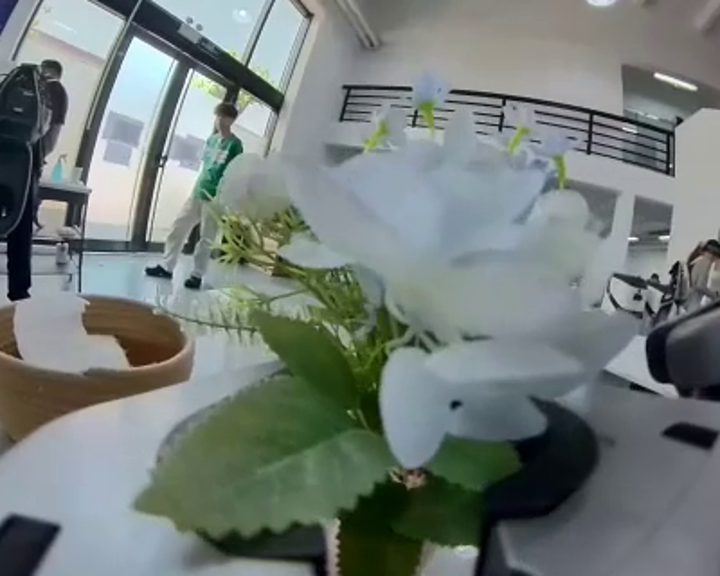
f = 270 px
ok so the surface at (580, 175) and the surface at (184, 355), which one is further away from the camera in this shot
Use a full sentence. Answer: Given the surface at (580, 175) and the surface at (184, 355), the farther one from the lens is the surface at (580, 175).
Need the closer of the surface at (180, 287) and the surface at (625, 191) to the camera. Use a full sentence. Answer: Between the surface at (625, 191) and the surface at (180, 287), the nearer to the camera turns out to be the surface at (180, 287).
Give me the range from the camera to the surface at (470, 36). I need it in m. Round it. Use a full sentence. Answer: Seen from the camera, the surface at (470, 36) lies at a depth of 3.4 m.
The surface at (143, 234): less than 1 m from camera? Answer: nope
